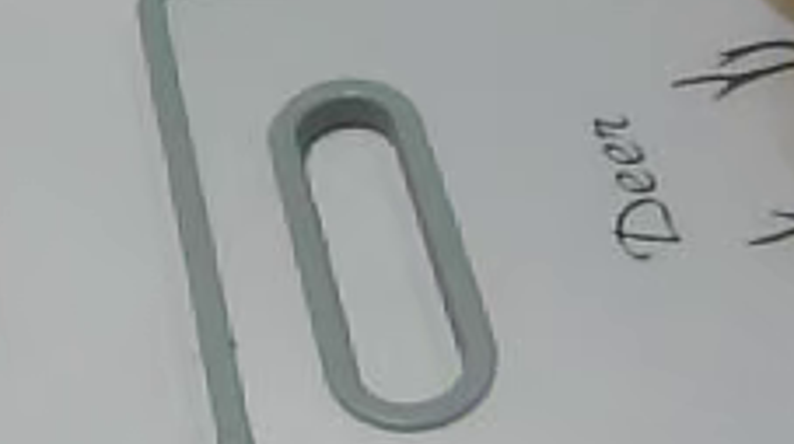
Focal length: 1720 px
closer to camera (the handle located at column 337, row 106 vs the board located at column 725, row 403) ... board
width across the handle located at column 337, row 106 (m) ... 0.039
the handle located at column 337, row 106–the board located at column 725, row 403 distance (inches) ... 4.9
